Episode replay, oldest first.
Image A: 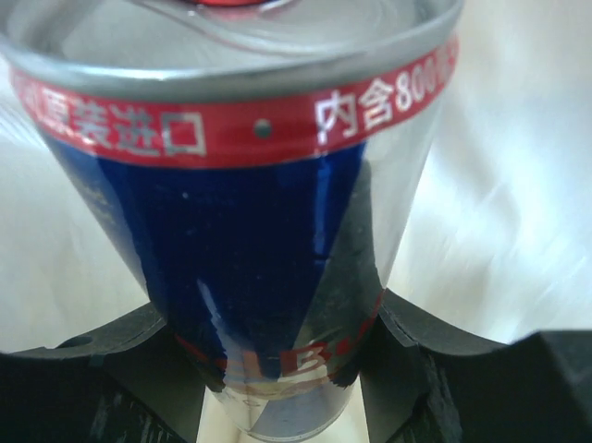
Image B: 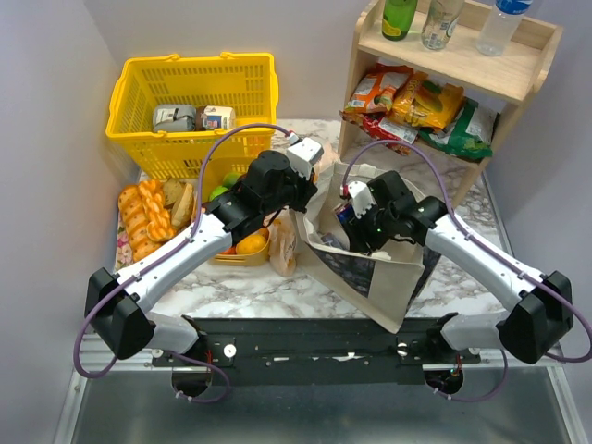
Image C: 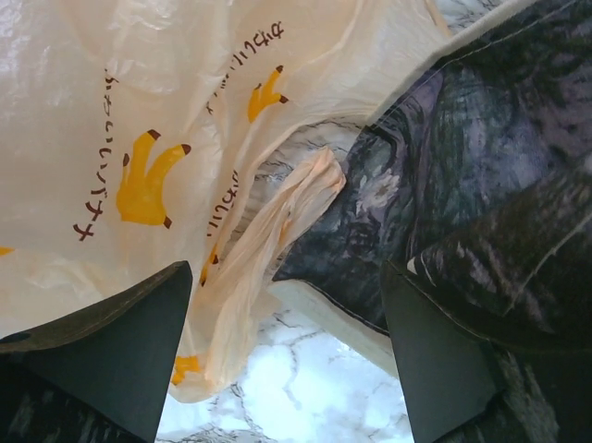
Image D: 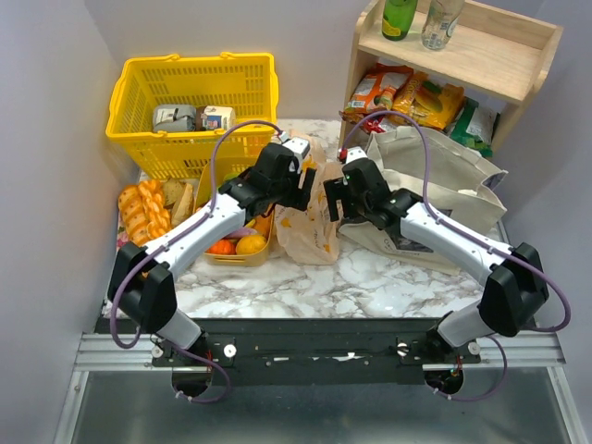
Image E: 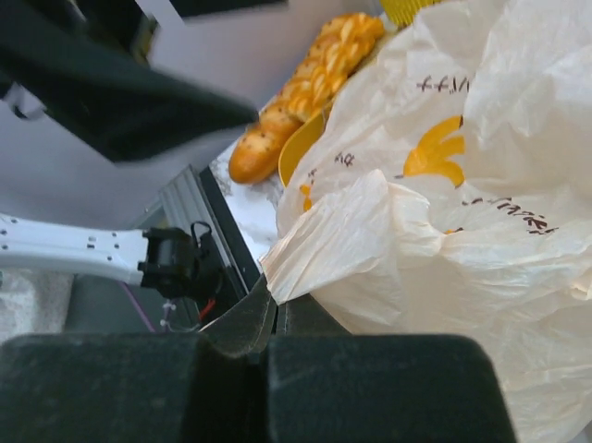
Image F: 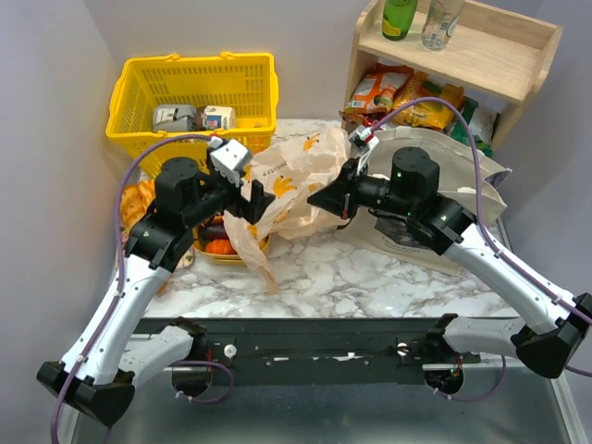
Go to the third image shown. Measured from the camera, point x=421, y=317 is 10.2 cm away.
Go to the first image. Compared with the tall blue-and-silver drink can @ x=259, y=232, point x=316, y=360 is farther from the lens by 3.2 cm.
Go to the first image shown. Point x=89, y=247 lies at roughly 29.1 cm from the camera.
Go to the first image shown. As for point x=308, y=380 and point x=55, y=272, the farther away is point x=55, y=272.
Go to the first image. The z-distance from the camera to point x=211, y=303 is 6.9 cm.
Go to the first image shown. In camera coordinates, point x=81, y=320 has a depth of 30.7 cm.
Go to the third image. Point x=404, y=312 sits 11.8 cm from the camera.
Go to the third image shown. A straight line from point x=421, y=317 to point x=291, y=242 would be 15.5 cm long.
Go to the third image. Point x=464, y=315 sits 9.0 cm from the camera.
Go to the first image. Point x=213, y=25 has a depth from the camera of 7.0 cm.
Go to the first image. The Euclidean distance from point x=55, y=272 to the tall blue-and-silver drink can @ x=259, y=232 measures 31.6 cm.
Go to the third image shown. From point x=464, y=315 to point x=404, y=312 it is 3.0 cm.
